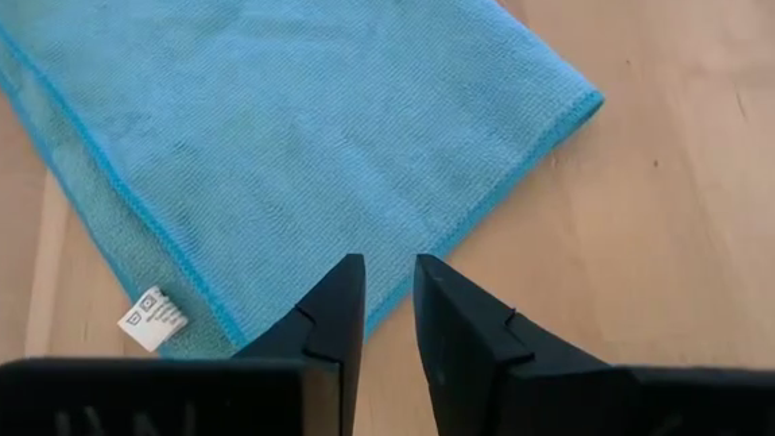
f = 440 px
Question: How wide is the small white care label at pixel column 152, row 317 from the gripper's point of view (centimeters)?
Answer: Roughly 2.0 centimeters

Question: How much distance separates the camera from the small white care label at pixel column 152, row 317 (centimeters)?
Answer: Roughly 18.1 centimeters

